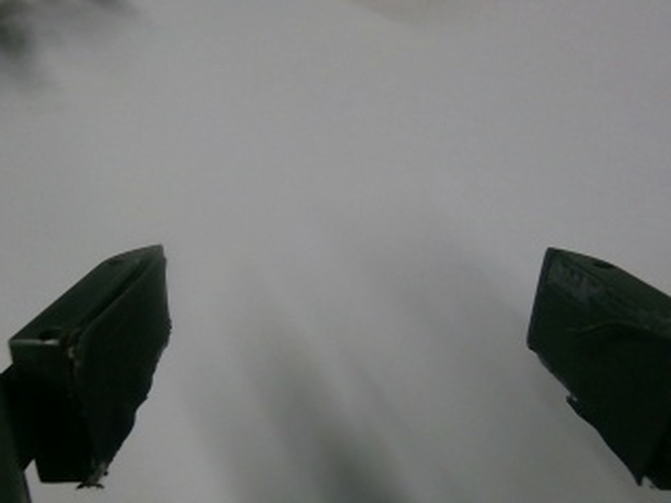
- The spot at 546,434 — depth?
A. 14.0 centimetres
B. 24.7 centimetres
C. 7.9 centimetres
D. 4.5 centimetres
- A
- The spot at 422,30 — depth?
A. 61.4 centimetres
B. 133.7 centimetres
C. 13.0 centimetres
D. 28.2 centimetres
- D
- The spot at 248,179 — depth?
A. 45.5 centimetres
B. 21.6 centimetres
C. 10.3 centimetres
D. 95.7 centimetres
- B
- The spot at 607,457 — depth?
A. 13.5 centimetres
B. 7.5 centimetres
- A
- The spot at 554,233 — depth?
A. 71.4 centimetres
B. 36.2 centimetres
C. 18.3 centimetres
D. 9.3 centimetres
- C
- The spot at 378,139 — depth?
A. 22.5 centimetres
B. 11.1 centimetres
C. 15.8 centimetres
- A
